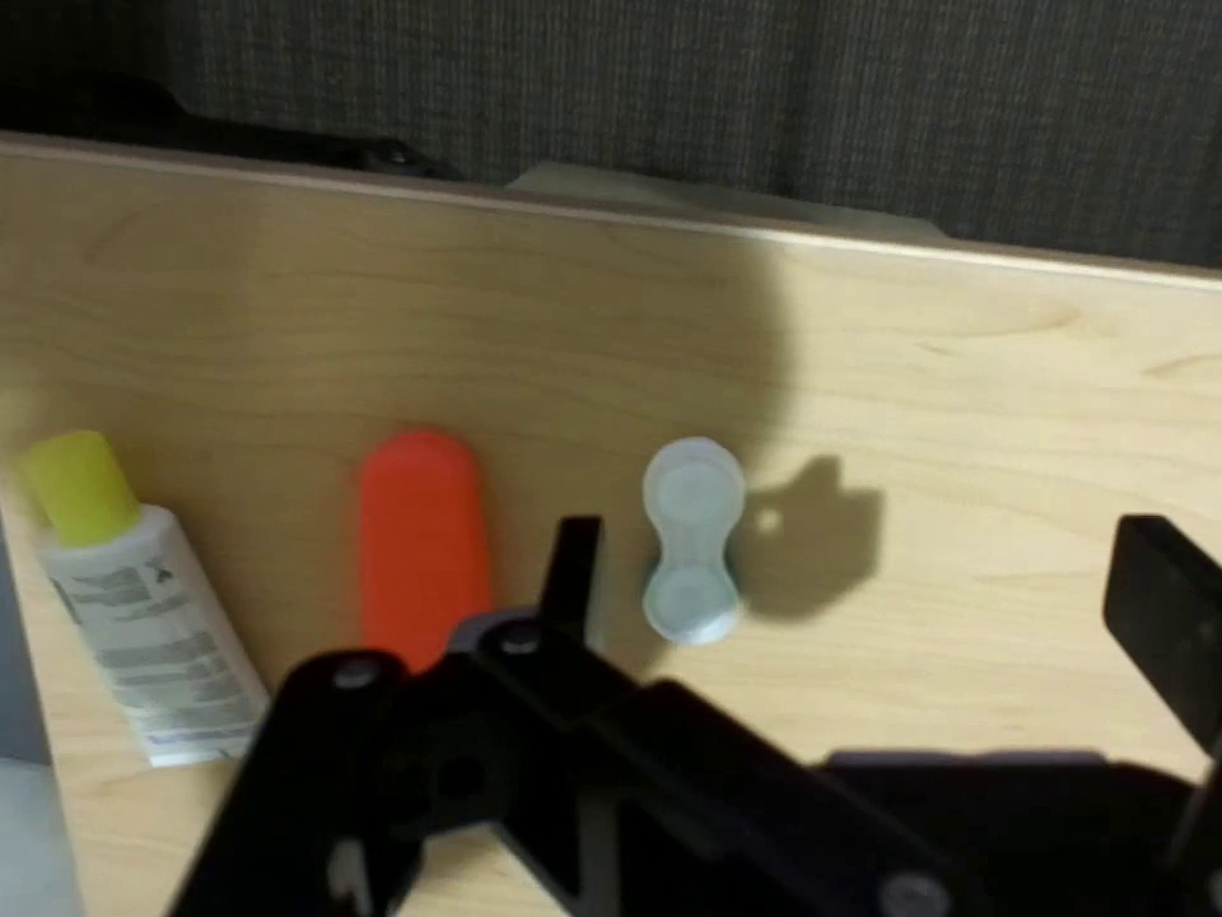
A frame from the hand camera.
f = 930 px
What's the yellow-capped tube located at x=153, y=625's width? Write numbers in words. four centimetres
What is the distance between the table located at x=1077, y=419 and the red case located at x=424, y=534, measured point to point? Write numbers in words. twenty centimetres
